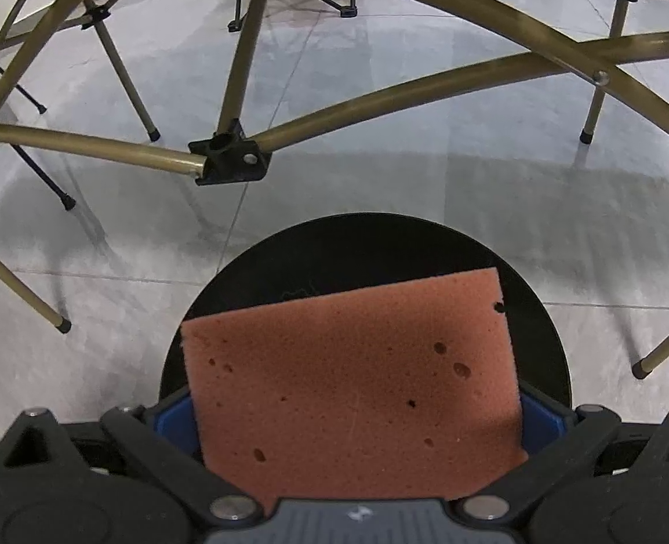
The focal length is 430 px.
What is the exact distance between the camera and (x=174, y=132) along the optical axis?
0.799 m

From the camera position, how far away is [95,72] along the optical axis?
1.073 m

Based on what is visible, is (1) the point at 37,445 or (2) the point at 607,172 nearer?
(1) the point at 37,445

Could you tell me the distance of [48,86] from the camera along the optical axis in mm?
1123

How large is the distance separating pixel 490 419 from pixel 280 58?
962 mm

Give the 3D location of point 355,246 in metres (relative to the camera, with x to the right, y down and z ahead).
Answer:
(0.013, -0.017, 0.279)

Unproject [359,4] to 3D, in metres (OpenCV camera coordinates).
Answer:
(0.056, -0.728, 1.012)

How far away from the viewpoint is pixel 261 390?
11.1cm

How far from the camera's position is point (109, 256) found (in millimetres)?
648

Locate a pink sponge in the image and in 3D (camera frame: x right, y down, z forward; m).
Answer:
(355, 377), at (0.005, 0.028, 0.110)

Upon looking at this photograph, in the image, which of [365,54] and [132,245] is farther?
[365,54]

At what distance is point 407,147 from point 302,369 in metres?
0.624

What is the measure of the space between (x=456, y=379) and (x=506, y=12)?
14.0 centimetres

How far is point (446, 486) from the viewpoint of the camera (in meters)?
0.105

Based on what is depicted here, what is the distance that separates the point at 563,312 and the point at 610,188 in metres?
0.259

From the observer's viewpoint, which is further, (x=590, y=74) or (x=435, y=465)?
(x=590, y=74)

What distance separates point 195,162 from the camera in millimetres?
249

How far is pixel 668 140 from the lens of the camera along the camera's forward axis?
0.625 metres
